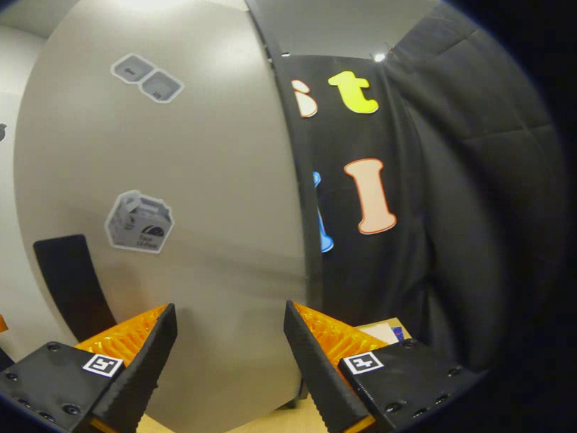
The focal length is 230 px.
Estimate how far from the lens the spot at column 356, row 344 is. [meters]
Estimated at 0.09 meters.

Is it the spot at column 356, row 214 or the spot at column 306, row 259 that's farther from the camera?
It's the spot at column 356, row 214.

Let me know the depth of the spot at column 305, row 361. [meters]
Looks like 0.10 meters.

Is distance camera to the spot at column 288, row 279 smaller than 0.2 meters? (yes/no)
no

So how far away from us is the spot at column 294, row 115 in this picture in meters?
The camera is 0.24 meters from the spot at column 294, row 115.

